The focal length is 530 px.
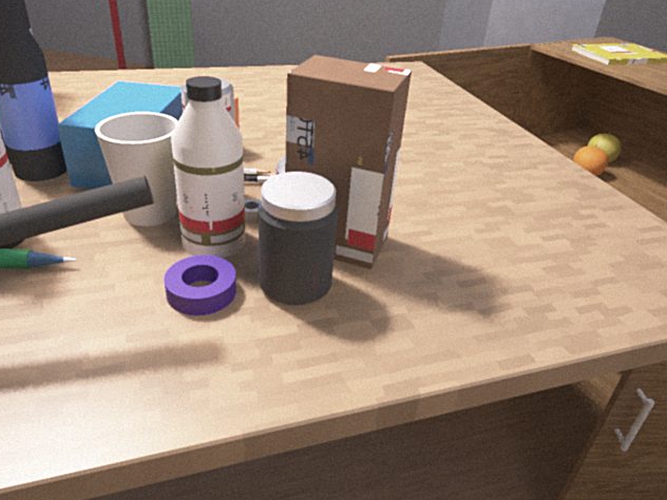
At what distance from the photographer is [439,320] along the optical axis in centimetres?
46.8

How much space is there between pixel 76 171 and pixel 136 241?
0.139 meters

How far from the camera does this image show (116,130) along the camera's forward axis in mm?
542

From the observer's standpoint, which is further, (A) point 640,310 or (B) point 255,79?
(B) point 255,79

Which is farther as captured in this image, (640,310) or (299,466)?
(299,466)

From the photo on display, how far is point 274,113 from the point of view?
0.840 m

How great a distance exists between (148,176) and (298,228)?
0.191 m

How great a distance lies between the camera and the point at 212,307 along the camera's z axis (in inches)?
17.79

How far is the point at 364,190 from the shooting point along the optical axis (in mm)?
475

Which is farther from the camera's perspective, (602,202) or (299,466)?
(299,466)

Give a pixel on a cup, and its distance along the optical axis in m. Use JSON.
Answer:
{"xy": [143, 160], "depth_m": 0.504}

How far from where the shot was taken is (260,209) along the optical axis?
1.437ft

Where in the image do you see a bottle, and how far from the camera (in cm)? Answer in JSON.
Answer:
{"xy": [17, 78], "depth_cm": 54.9}

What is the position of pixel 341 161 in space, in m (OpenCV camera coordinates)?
(0.007, -0.078, 0.467)

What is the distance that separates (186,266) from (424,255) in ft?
0.773

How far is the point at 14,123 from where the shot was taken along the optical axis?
1.885 feet

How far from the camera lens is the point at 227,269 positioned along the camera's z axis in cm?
47.5

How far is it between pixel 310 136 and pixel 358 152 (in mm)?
45

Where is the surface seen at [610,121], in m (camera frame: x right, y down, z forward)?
(0.808, -0.374, 1.544)
